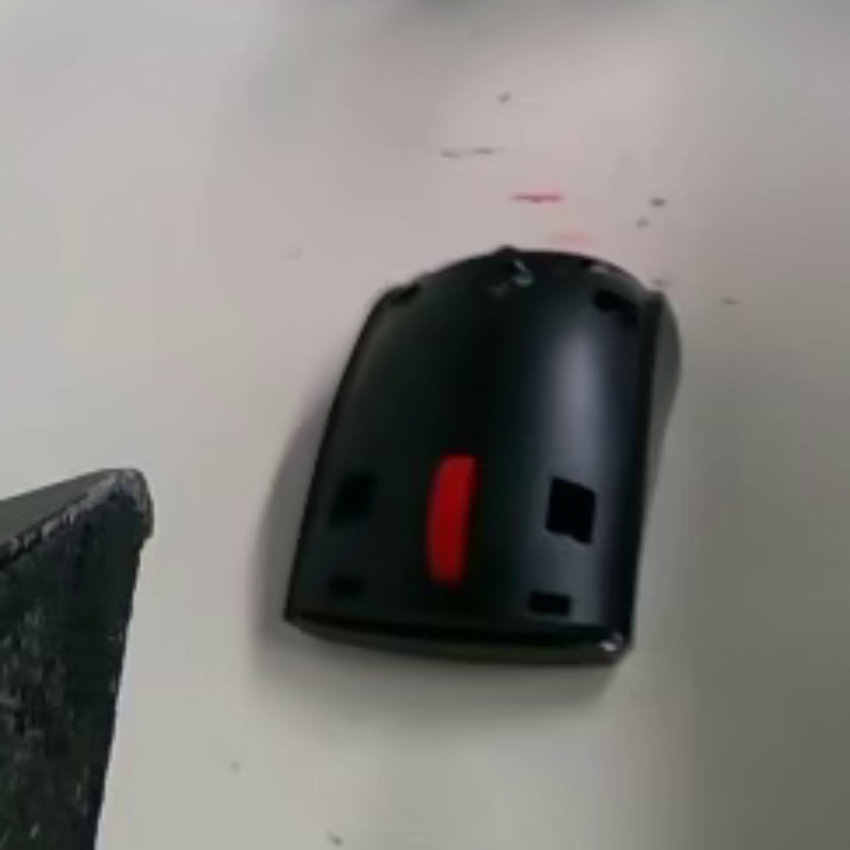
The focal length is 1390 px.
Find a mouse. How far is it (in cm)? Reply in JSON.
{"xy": [505, 390], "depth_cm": 23.2}
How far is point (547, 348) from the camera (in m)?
0.240
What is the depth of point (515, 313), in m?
0.245
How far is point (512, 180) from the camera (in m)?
0.338
